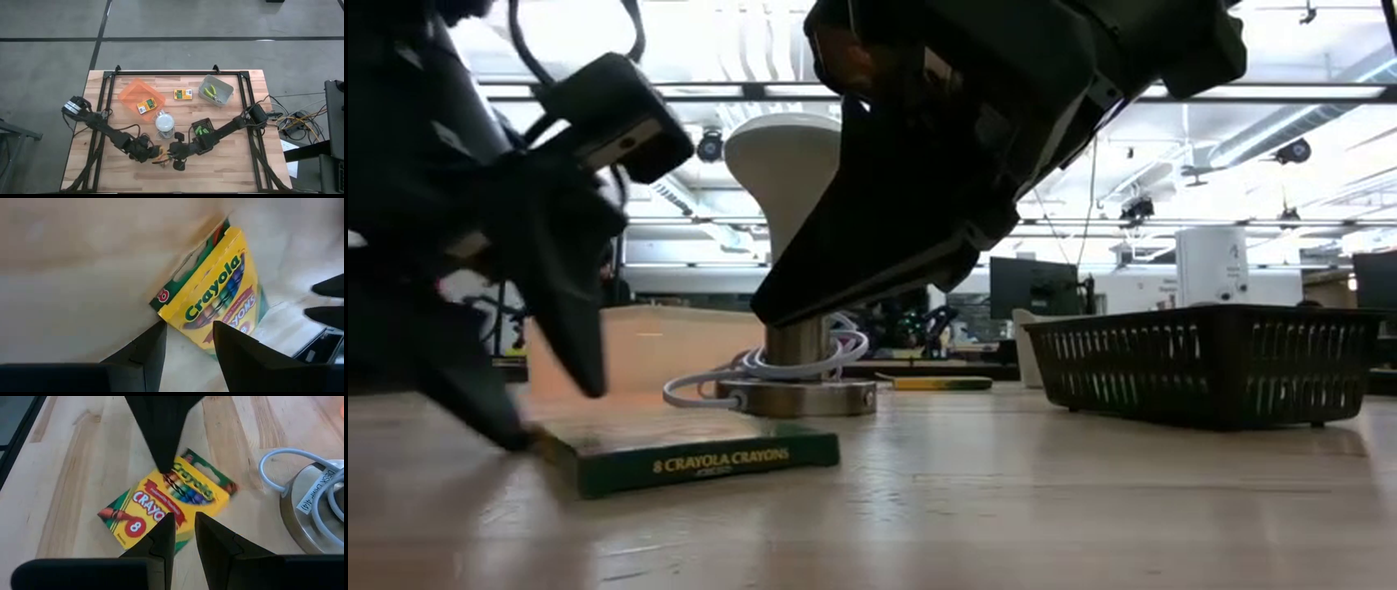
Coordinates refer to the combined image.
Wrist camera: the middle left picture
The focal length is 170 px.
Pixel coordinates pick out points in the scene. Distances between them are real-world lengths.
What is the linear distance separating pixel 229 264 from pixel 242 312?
4.7 centimetres

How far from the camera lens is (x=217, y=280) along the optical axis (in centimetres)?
10.5

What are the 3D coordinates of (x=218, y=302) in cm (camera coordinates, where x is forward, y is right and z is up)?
(11.4, 2.9, -0.4)

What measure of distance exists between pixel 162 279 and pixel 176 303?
15 mm

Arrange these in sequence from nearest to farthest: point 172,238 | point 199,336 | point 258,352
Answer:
point 258,352 < point 172,238 < point 199,336

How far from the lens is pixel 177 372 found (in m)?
0.13

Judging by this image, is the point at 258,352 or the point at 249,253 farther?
the point at 249,253

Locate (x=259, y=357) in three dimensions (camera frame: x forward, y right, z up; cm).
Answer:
(6.2, 3.1, -2.2)

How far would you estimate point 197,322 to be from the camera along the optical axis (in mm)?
109

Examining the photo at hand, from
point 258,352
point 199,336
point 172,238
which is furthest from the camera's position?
point 199,336

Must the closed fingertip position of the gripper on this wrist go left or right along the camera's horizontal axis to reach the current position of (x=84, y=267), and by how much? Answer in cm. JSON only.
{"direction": "left", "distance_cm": 4.8}

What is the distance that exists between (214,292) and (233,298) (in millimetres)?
22

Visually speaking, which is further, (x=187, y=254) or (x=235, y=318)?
(x=235, y=318)

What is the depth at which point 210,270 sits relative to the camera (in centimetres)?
9.9

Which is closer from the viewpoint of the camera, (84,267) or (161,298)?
(84,267)

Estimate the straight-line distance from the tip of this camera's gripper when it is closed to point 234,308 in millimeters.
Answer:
40

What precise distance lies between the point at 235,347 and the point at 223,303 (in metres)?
0.05

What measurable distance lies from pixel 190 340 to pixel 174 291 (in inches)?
1.50

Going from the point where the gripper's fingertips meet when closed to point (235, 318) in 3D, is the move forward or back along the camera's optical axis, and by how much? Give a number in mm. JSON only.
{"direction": "forward", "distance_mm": 23}

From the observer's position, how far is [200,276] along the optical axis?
9.9 centimetres

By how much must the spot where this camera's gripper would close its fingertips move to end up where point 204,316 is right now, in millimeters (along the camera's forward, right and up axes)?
(1, 10, 7)

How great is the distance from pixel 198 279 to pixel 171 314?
0.080 feet

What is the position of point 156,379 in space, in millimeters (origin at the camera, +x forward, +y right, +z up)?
(79, -8, -38)

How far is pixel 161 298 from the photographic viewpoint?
0.317 feet

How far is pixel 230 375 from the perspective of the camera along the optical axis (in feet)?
0.27

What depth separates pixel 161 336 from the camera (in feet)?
0.29

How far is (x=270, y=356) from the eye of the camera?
6.3 centimetres
